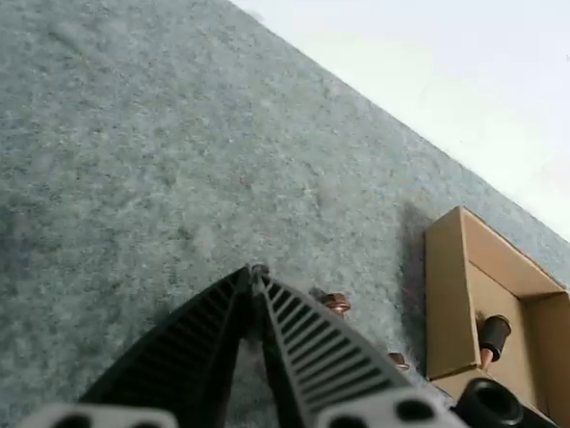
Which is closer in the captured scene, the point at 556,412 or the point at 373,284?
the point at 373,284

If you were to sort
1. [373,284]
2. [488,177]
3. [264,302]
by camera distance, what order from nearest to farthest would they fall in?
1. [264,302]
2. [373,284]
3. [488,177]

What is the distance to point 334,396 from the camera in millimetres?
77

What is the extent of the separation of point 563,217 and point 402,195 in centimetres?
32.3

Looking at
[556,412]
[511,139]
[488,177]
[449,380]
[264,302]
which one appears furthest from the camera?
[488,177]

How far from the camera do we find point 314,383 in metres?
0.082

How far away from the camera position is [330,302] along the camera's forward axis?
0.264m

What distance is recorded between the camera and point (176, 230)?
240mm

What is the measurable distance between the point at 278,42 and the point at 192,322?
37.2 cm

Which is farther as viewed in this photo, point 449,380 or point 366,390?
point 449,380

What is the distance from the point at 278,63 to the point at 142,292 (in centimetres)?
26.8

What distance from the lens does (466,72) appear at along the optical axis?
1.468 ft

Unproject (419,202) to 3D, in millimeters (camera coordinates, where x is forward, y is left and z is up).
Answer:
(420, -129, 11)

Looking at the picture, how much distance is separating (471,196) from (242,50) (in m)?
0.300

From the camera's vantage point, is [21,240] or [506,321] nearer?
[21,240]

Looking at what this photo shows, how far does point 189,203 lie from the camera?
25.6 cm

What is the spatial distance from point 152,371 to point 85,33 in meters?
0.265

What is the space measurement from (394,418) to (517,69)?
1.521 ft

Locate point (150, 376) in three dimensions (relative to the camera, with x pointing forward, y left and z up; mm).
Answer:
(84, 26, -32)

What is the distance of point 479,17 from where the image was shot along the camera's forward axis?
0.406 m

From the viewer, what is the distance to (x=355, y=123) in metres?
0.428

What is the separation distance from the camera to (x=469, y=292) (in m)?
0.307

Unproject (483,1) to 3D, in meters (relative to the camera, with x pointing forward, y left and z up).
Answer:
(0.395, -0.178, 0.190)
